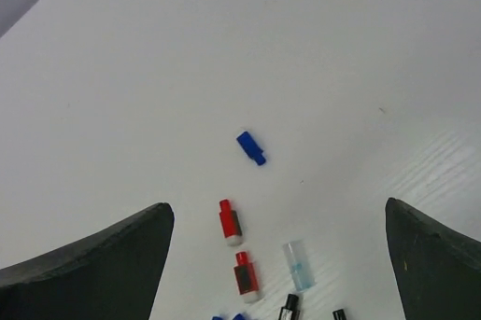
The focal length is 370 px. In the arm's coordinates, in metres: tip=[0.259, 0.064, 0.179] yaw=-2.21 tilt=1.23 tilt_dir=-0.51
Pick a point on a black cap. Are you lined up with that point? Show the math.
Black cap: at (291, 305)
Where the gripper would land if lowered vertically: (355, 249)
Offset right in the image: about -0.050 m
Offset up in the image: about -0.041 m
Image right, in the arm's axes = (cos(yaw), sin(yaw)) = (cos(-2.21), sin(-2.21)) = (-0.597, -0.803)
Image up, in the arm's axes = (-sin(yaw), cos(yaw)) = (0.803, -0.597)
Move = offset right * image right + offset up * image up = -0.050 * (-0.597, -0.803) + (-0.041) * (0.803, -0.597) = (-0.003, 0.065) m
New position = tip + move = (0.259, 0.064) + (-0.003, 0.065) = (0.256, 0.129) m
Distance to move = sqrt((-0.003)^2 + 0.065^2) = 0.065 m
Lined up (within 0.02 m)? 0.065 >= 0.02, so no
